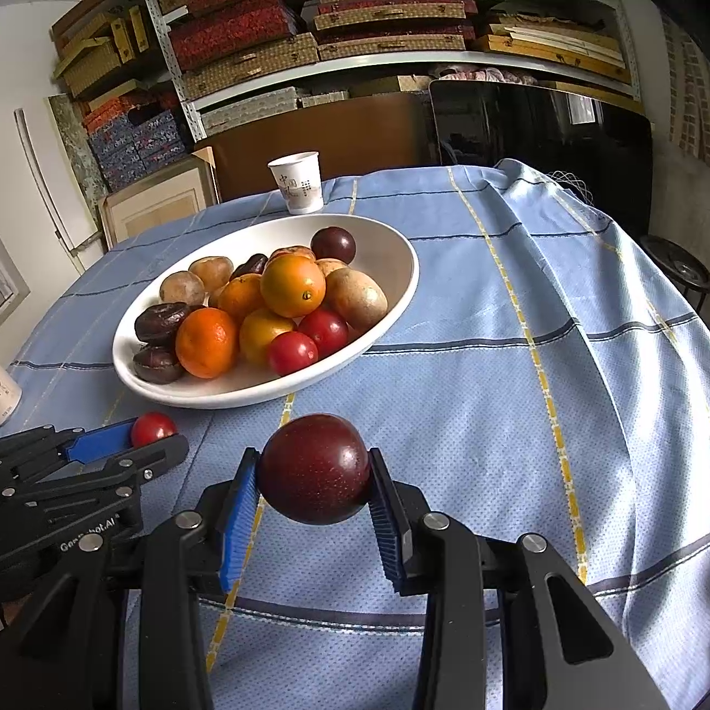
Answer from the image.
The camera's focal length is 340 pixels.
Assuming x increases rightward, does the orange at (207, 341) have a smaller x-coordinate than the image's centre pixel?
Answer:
Yes.
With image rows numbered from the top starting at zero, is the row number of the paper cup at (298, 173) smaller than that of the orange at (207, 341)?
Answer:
Yes.
